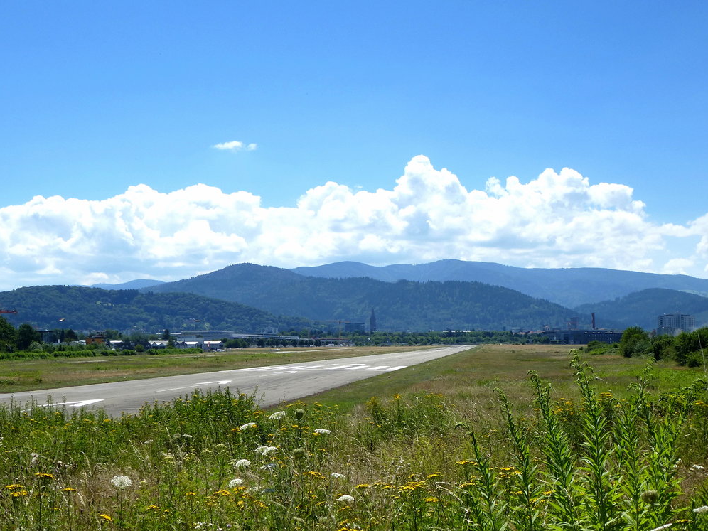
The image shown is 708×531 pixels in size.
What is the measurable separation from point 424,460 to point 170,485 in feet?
11.8

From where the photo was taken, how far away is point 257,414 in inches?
488

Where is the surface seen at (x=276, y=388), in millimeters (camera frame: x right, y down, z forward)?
(-3729, 5888, 29831)

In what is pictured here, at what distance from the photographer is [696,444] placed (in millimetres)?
9289

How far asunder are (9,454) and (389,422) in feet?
23.2

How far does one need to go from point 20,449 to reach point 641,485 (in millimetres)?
8119

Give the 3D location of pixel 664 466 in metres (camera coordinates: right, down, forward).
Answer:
(1.35, 0.88, 2.77)

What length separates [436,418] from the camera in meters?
12.6

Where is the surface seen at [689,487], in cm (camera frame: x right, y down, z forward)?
(371, 246, 708)

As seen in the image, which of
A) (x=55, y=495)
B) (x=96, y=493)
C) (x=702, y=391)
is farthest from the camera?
(x=702, y=391)

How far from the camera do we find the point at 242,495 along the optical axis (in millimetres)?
5478

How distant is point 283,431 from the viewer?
7.98 m

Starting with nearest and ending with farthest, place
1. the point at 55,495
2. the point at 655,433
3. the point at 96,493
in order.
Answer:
the point at 655,433
the point at 55,495
the point at 96,493

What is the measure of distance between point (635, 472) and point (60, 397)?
2677 centimetres

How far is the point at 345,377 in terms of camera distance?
127 feet

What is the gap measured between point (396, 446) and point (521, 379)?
23119 mm

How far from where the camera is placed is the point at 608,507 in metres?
2.78

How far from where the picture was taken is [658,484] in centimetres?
275

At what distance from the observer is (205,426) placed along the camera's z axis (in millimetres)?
11456

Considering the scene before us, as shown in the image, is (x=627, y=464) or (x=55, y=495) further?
(x=55, y=495)

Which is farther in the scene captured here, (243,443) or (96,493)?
(243,443)

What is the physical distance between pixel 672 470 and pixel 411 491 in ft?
9.26

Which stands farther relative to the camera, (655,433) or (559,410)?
(559,410)
